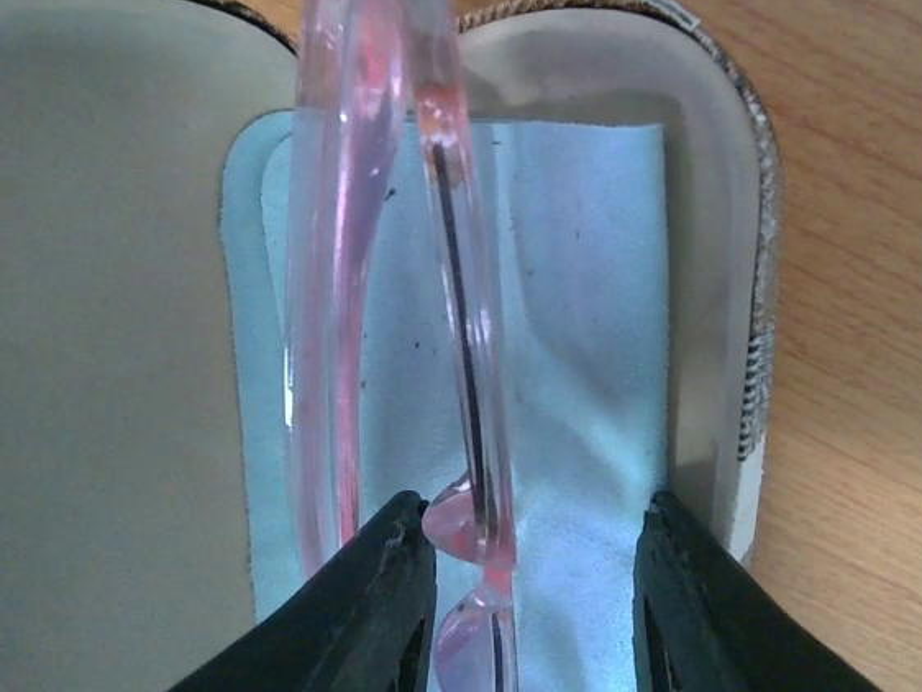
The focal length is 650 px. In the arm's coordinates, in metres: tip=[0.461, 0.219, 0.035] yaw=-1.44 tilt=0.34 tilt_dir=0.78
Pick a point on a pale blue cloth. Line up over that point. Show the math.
Pale blue cloth: at (575, 192)
Spot straight below the gripper: (549, 477)
Error right in the image: about 0.004 m
Error up in the image: about 0.047 m
Image right, in the arm's axes = (cos(yaw), sin(yaw)) = (cos(-1.44), sin(-1.44)) = (0.130, -0.991)
Image up, in the arm's axes = (-sin(yaw), cos(yaw)) = (0.991, 0.130)
Move = error right * image right + error up * image up = 0.004 * (0.130, -0.991) + 0.047 * (0.991, 0.130) = (0.047, 0.002) m
Target = tip + move = (0.461, 0.219) + (0.047, 0.002) = (0.508, 0.221) m
Length of the move = sqrt(0.047^2 + 0.002^2) = 0.047 m
Lined up before the move (within 0.02 m)? 0.047 >= 0.02, so no
